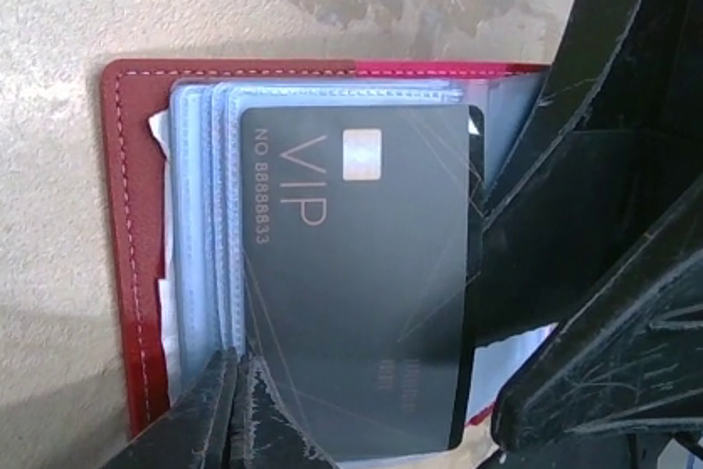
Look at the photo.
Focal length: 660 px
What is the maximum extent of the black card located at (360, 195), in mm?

82

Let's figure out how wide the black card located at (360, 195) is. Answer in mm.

52

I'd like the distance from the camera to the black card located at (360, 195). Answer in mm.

143

